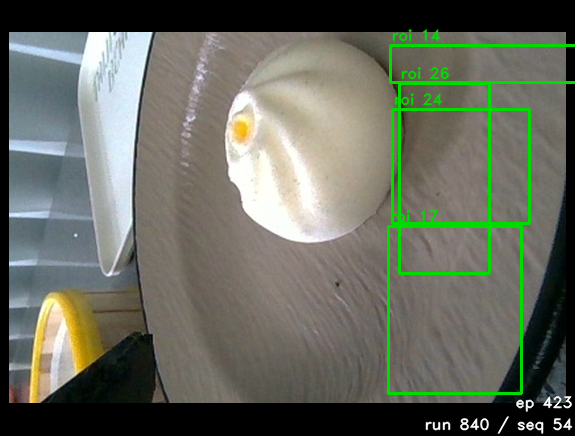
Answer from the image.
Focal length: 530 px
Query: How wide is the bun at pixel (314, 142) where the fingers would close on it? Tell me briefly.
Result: Maybe 4.9 cm.
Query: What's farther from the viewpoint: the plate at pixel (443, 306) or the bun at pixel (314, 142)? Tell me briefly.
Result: The bun is deeper.
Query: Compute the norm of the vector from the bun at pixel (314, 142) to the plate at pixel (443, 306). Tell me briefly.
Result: I get 5.1 cm.
